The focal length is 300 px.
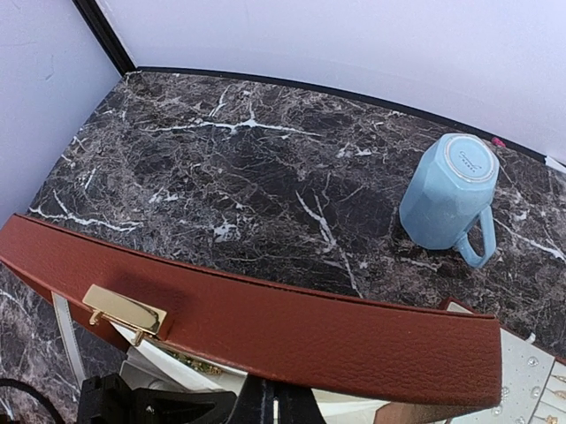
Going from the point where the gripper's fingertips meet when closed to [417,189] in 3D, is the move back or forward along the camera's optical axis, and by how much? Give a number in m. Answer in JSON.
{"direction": "forward", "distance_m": 0.160}

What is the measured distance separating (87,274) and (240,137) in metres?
0.328

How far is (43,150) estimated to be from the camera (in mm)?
477

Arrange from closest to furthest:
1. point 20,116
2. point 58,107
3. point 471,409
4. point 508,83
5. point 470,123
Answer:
point 471,409
point 508,83
point 470,123
point 20,116
point 58,107

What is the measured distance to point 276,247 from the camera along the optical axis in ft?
1.065

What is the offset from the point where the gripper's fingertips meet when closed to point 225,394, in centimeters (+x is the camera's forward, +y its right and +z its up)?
(9.4, -3.5, -7.8)

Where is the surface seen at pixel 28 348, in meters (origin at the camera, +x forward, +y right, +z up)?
(0.314, -0.364, -0.201)

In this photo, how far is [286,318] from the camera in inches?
3.54

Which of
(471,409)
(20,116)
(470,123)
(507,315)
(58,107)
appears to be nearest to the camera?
(471,409)

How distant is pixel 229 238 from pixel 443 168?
0.233m

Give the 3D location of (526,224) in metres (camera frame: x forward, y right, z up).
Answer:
(0.278, 0.304, -0.015)

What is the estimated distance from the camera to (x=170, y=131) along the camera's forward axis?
0.436m

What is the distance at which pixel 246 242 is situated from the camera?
1.094ft

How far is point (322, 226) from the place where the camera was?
0.326m

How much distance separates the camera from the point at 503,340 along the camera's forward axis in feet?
0.693

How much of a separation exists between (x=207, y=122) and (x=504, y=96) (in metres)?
0.422

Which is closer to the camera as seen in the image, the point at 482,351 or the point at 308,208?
the point at 482,351

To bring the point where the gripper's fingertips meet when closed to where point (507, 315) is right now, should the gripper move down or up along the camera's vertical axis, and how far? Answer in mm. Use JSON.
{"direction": "down", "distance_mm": 58}

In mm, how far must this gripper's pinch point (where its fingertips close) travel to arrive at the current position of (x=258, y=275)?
222

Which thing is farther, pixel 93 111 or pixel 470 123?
pixel 93 111

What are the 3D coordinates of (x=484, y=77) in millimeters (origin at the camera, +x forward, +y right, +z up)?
(293, 265, 171)

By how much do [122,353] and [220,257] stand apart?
16.8 cm

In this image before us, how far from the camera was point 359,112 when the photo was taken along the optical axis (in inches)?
15.28

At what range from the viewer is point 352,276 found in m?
0.297

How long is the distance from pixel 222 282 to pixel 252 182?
0.272 m

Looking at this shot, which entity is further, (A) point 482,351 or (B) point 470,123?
(B) point 470,123

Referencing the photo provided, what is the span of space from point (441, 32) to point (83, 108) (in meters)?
0.659
